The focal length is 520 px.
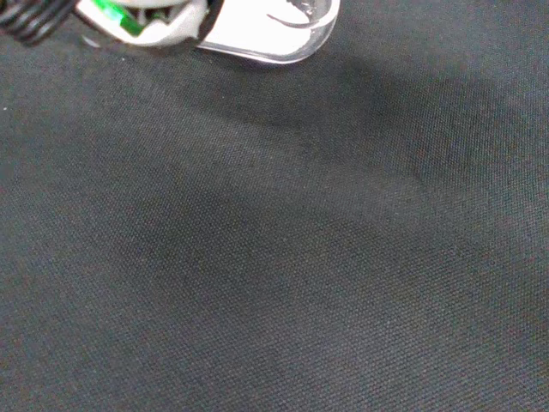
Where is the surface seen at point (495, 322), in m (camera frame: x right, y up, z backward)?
(0.051, -0.027, -0.123)

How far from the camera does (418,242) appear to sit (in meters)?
0.134

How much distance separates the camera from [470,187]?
0.143 m

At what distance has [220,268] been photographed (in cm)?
12.7

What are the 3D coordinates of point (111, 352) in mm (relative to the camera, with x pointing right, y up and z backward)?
(-36, -32, -116)

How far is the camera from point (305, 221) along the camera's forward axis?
0.442 ft

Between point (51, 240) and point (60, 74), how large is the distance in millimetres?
57

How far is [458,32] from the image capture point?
17.7cm

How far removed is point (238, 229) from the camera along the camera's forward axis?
0.132m

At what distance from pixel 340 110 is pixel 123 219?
7.0cm

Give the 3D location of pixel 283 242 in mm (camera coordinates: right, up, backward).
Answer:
(2, -9, -131)

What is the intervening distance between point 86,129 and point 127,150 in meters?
0.014

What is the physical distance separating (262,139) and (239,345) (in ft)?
0.194

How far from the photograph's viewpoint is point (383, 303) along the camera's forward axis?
12.5cm

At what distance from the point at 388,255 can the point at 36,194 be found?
0.090 metres

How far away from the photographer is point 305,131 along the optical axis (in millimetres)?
151

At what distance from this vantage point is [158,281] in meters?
0.124

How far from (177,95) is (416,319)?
0.301 ft
